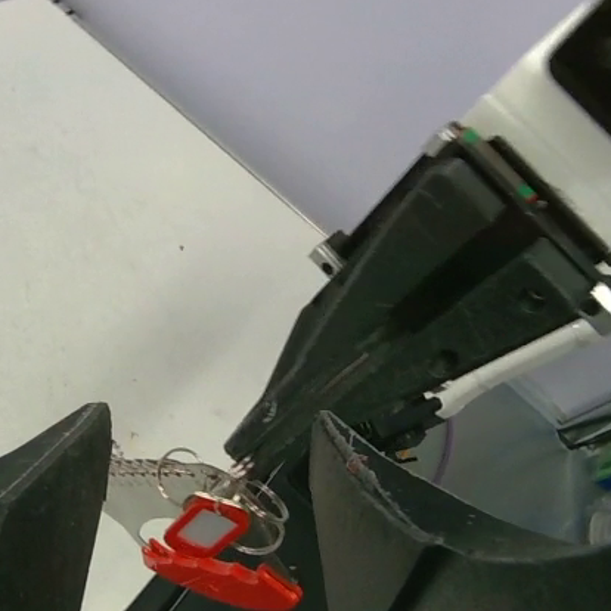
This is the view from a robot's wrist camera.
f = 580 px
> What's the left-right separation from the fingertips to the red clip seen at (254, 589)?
0.7 inches to the right.
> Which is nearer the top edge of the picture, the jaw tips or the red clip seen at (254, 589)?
The jaw tips.
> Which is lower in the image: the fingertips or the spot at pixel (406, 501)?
The spot at pixel (406, 501).
